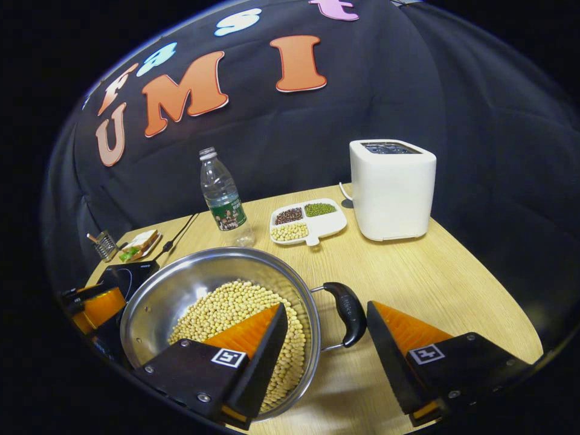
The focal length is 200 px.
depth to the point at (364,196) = 28 cm
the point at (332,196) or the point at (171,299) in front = the point at (171,299)
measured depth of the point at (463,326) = 12 cm
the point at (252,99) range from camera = 48 cm
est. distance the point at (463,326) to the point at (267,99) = 72 cm
